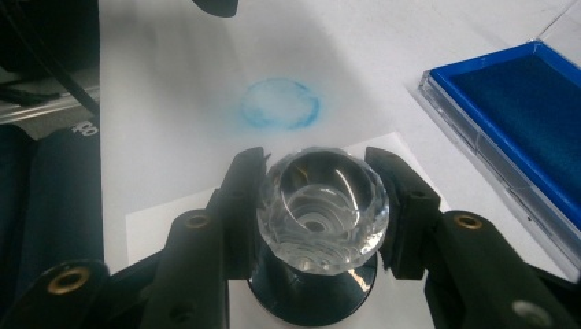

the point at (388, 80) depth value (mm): 196
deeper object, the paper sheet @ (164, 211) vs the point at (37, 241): point at (37, 241)
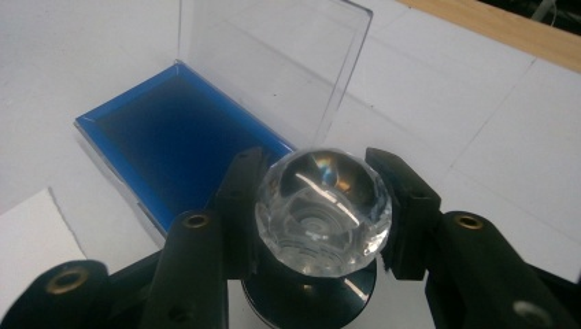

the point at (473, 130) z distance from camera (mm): 204
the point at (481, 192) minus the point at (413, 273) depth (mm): 98
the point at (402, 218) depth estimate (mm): 77
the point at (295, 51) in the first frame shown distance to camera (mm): 213
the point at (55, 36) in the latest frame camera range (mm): 278
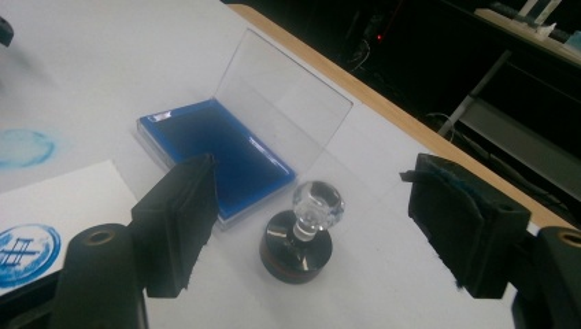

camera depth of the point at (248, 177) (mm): 260
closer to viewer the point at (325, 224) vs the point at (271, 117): point at (325, 224)
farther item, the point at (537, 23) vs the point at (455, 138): point at (455, 138)
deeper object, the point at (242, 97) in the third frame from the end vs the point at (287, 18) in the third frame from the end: point at (287, 18) in the third frame from the end
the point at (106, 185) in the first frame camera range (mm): 153
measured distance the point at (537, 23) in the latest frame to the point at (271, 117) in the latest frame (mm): 1194
